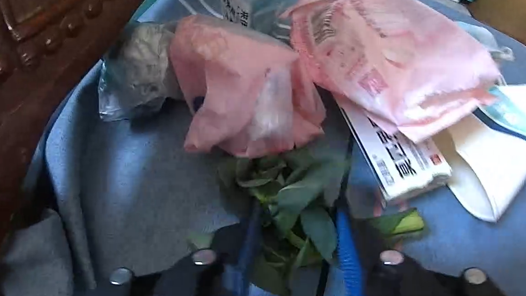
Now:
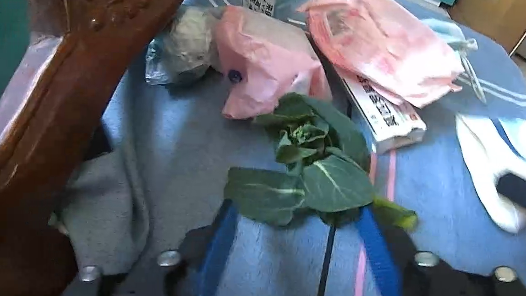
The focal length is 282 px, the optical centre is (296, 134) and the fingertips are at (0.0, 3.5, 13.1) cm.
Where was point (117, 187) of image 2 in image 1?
[55, 260]
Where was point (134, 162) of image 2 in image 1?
[79, 224]
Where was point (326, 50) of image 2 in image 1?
[308, 65]
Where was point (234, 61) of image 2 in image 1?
[193, 86]
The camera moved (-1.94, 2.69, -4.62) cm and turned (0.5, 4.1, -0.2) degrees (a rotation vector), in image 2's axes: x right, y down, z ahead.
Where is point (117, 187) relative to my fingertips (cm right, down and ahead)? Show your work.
Same point in image 1: (55, 260)
Lens distortion: too large to triangulate
Estimated depth ≈ 11.1 cm
Right of the camera ≈ -8.3 cm
Down from the camera ≈ 2.5 cm
From the fingertips = (right, down, depth) − fingertips = (-8.3, 2.5, 11.1) − (0.0, 3.5, 13.1) = (-8.3, -1.0, -2.0) cm
Would closing now pinch that exact spot? no
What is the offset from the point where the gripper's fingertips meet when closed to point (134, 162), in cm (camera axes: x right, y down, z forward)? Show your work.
Same point in image 1: (79, 224)
Lens distortion: too large to triangulate
Estimated depth ≈ 13.5 cm
Right of the camera ≈ -8.8 cm
Down from the camera ≈ 1.5 cm
From the fingertips = (right, down, depth) − fingertips = (-8.8, 1.5, 13.5) − (0.0, 3.5, 13.1) = (-8.8, -2.0, 0.4) cm
Would closing now pinch that exact spot? no
